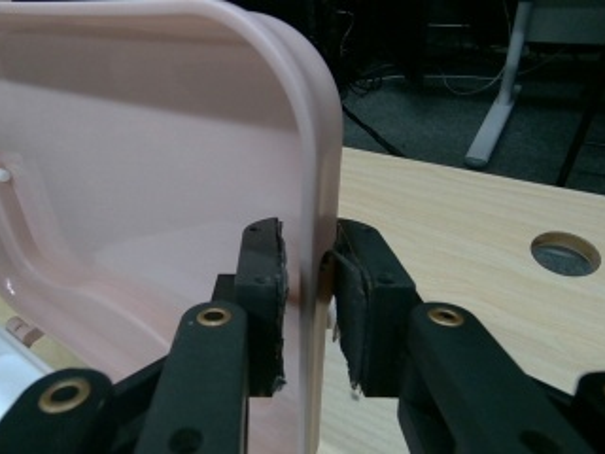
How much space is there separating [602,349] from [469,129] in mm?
1368

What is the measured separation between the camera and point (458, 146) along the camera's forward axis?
1.482 meters

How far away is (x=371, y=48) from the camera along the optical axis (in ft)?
6.283

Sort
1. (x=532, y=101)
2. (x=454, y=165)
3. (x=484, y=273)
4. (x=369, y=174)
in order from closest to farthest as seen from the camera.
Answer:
(x=484, y=273) → (x=369, y=174) → (x=454, y=165) → (x=532, y=101)

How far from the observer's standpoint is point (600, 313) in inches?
12.66

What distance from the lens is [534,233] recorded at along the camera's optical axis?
1.249 ft

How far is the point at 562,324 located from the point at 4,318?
498 mm

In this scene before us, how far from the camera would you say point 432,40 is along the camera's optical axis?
1.977 m

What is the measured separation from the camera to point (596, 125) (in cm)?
143.6

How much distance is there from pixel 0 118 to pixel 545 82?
1.917 meters

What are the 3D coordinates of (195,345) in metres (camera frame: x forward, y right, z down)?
(0.063, -0.017, 0.018)

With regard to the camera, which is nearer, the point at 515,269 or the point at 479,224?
the point at 515,269

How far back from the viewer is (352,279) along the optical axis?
83 millimetres

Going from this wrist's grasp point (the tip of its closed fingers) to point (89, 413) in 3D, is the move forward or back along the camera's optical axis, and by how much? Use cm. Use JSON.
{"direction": "back", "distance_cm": 6.2}

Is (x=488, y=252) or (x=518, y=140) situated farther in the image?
(x=518, y=140)

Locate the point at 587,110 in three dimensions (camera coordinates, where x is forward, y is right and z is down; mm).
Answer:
(1056, 695, -285)

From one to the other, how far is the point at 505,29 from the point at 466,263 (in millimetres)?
1728

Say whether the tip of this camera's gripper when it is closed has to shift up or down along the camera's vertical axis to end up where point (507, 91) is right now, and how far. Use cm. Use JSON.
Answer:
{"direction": "up", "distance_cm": 49.0}

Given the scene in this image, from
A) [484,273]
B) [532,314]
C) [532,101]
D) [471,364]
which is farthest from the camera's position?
[532,101]

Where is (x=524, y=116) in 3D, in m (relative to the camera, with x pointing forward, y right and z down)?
(1.550, 0.803, -0.402)

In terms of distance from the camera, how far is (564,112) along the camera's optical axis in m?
1.525

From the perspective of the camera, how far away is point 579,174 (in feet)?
4.239

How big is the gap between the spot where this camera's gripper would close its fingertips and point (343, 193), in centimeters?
34.5

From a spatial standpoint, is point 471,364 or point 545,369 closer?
point 471,364

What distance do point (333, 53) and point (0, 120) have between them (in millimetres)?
1794

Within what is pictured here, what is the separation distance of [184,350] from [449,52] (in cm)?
213.5

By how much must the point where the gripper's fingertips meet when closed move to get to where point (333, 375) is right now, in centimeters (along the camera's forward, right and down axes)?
(19.8, 2.3, 10.5)
